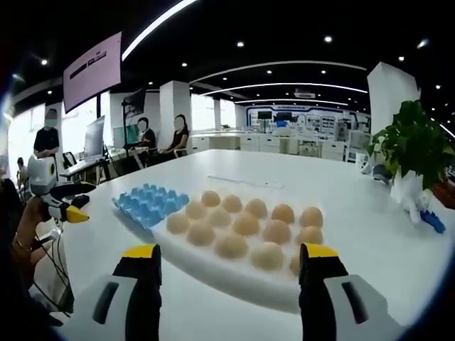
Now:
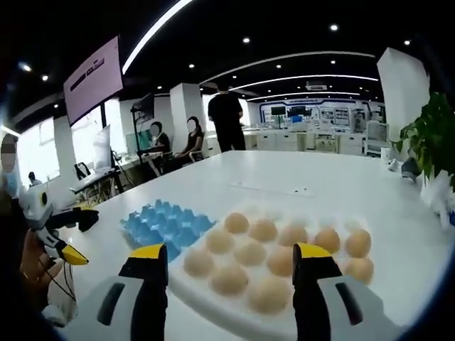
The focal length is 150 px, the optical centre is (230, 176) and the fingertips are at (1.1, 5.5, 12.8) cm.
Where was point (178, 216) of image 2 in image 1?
[163, 194]
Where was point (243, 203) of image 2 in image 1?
[219, 189]
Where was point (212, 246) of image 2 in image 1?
[190, 214]
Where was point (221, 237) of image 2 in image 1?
[198, 208]
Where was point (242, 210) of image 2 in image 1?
[218, 192]
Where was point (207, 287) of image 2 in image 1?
[185, 240]
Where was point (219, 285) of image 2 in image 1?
[194, 239]
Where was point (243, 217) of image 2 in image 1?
[217, 197]
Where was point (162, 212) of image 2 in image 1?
[150, 191]
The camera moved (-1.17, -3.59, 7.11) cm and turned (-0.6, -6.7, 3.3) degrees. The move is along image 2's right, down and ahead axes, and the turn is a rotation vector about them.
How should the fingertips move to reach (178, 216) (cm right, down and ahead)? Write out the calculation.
In image 1: (163, 194)
Lens distortion: small
Without the rotation = (163, 194) rotated by (0.6, 6.7, -3.3) degrees = (184, 195)
Disparity in y = 195 - 216 = -21 px
Pixels from centre = 195 - 176 = 19 px
Depth = (focal length × move down - pixels from centre × move ahead) / disparity = (150 × (-3.59) - 19 × 7.11) / (-21) = (-538.5 - 135.09) / (-21) = -673.59 / (-21) = 32.1 cm
Right of the camera ≈ -11.9 cm
Down from the camera ≈ 9.1 cm
From the fingertips = (right, down, depth) - fingertips = (-11.9, 9.1, 32.1) - (1.1, 5.5, 12.8) = (-13.0, 3.6, 19.3) cm
Is that point where the fingertips would close? no
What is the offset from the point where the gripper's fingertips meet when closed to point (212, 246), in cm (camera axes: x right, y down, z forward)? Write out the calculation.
In image 1: (190, 214)
Lens distortion: too large to triangulate
Depth ≈ 21.3 cm
Right of the camera ≈ -2.7 cm
Down from the camera ≈ 10.8 cm
From the fingertips = (right, down, depth) - fingertips = (-2.7, 10.8, 21.3) - (1.1, 5.5, 12.8) = (-3.8, 5.3, 8.5) cm
Is that point where the fingertips would close? no
